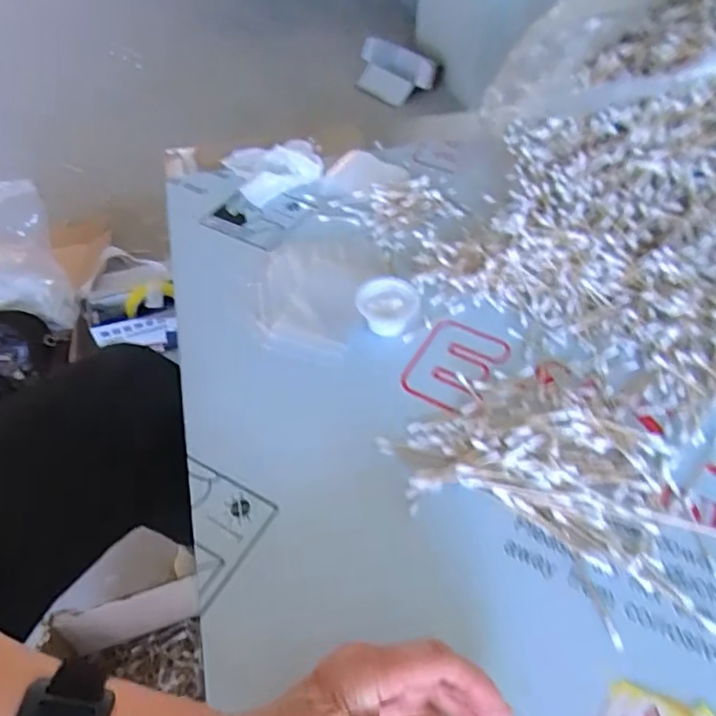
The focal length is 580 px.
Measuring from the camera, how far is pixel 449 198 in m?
0.633

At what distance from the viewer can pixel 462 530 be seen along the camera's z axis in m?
0.397

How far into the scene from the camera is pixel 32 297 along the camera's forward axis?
952mm

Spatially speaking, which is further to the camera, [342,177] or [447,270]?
[342,177]

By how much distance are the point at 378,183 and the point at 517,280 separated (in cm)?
20.9

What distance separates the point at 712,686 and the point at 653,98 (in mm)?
444

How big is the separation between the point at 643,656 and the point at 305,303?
367mm

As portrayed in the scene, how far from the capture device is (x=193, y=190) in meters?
0.659

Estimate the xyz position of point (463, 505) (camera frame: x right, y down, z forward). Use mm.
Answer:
(74, 103, 404)

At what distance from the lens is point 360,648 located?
0.275 meters

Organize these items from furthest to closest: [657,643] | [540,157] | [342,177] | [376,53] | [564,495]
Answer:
[376,53], [342,177], [540,157], [564,495], [657,643]

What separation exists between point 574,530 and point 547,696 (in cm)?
10.4

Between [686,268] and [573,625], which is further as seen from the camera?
[686,268]

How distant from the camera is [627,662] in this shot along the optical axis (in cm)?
34.2

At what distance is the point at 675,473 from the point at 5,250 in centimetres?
101.1

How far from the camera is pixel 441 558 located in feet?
1.278

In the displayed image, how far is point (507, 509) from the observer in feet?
1.316

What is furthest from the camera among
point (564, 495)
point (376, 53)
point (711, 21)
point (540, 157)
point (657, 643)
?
point (376, 53)

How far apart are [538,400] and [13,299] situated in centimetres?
87.4

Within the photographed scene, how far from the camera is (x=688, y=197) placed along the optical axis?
511mm

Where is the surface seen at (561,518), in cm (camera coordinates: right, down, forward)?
(13.9, 11.0, 39.5)

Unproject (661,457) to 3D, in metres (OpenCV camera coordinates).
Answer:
(0.221, 0.073, 0.420)

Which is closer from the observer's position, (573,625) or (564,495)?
(573,625)
